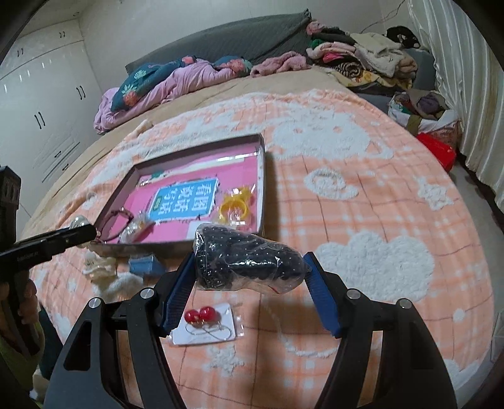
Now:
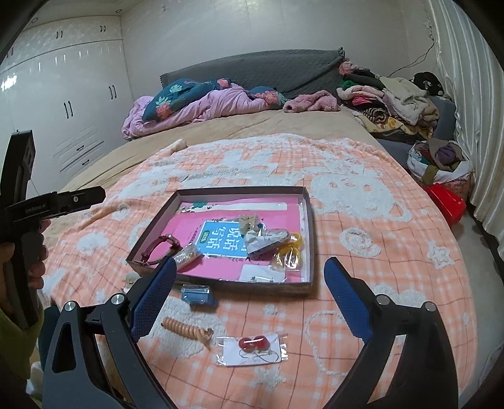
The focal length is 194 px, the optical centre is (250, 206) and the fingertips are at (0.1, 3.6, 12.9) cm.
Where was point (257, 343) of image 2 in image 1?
[202, 316]
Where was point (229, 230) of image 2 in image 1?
[180, 191]
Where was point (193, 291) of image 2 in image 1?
[139, 261]
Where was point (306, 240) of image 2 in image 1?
[262, 187]
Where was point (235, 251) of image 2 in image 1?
[185, 212]
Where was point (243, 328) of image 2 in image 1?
[193, 298]
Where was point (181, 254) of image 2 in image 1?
[132, 225]
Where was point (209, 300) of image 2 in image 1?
[155, 269]
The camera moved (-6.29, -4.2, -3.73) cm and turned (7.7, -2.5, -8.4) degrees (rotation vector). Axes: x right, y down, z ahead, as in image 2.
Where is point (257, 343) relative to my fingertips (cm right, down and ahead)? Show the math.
Match in image 1: (202, 316)
Lens distortion: too large to triangulate
Depth by eye ≈ 18.4 cm
Right of the camera ≈ 0.8 cm
Down from the camera ≈ 15.9 cm
From the fingertips = (right, down, depth) - fingertips = (0.8, 15.9, 18.4) - (0.1, 3.6, 12.9) = (0.7, 12.3, 5.5) cm
Between the fingers? no
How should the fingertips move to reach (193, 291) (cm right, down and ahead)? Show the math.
Match in image 1: (139, 261)
Lens distortion: too large to triangulate
Depth by eye ≈ 24.0 cm
Right of the camera ≈ -7.7 cm
Down from the camera ≈ 11.6 cm
From the fingertips = (right, down, depth) - fingertips = (-7.7, 11.6, 24.0) - (0.1, 3.6, 12.9) = (-7.8, 8.0, 11.1) cm
Between the fingers? no
